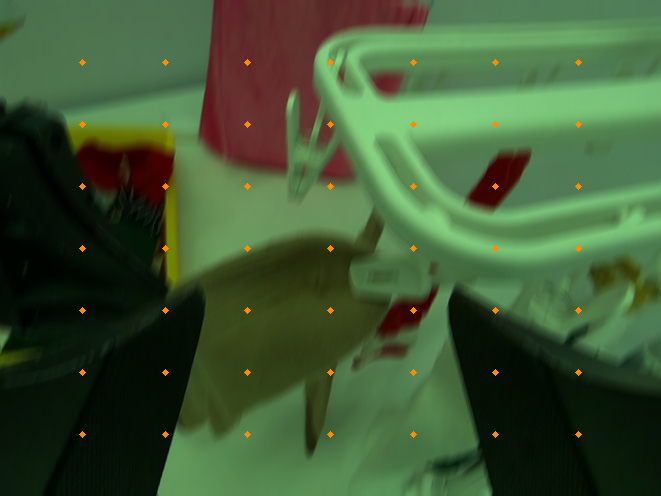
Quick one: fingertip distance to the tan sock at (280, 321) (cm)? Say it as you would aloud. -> Seven centimetres
